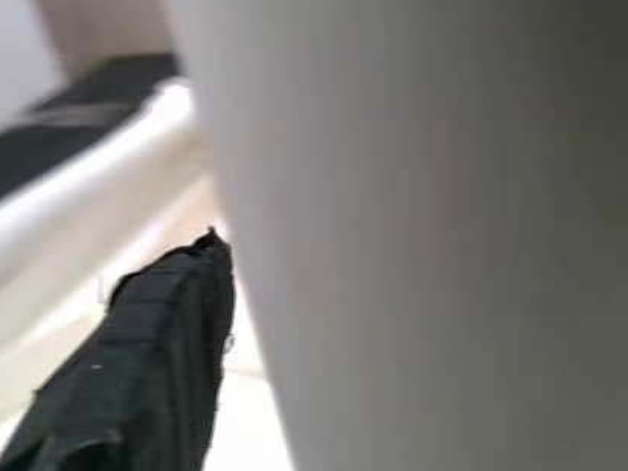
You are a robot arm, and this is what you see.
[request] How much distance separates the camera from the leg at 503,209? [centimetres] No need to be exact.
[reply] 5
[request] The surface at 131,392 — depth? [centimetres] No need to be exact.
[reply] 7
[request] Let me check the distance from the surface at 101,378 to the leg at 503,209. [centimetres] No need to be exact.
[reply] 5
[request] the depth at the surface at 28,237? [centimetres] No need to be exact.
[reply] 38
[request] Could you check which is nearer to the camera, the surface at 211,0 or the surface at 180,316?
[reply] surface at 211,0
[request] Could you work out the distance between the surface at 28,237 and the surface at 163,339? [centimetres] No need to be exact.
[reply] 34
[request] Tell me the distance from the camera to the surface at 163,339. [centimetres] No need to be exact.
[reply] 7
